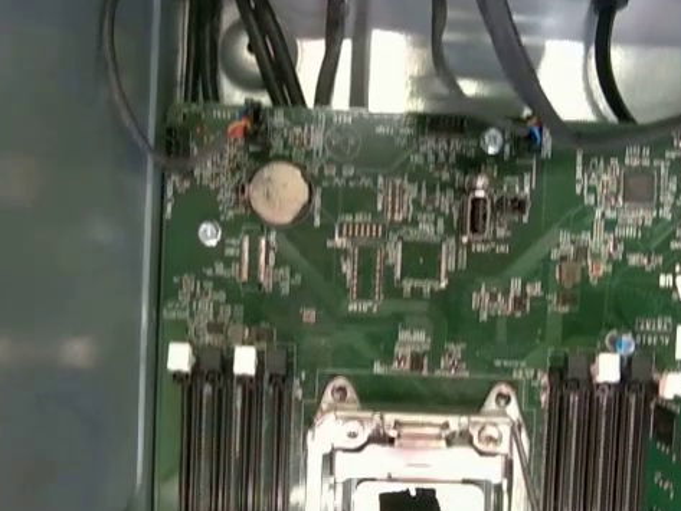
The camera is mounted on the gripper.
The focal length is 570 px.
Prompt: Could you tell me how far apart point (x=663, y=318) and the green motherboard located at (x=409, y=262) really are in centimetres? No need to be exact. Answer in JSON.
Response: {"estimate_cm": 9}

Prompt: Camera-to-green motherboard located at (x=409, y=262) range in centimetres? No need to be exact. Answer in JSON.
Response: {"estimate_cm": 19}

Prompt: How far from the camera would you say point (x=663, y=318) is in centimetres? No need to be exact. Answer in JSON.
Response: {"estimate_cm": 19}

Prompt: which is nearer, point (x=59, y=451) or point (x=595, y=220)
Answer in JSON.
Response: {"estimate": "point (x=59, y=451)"}

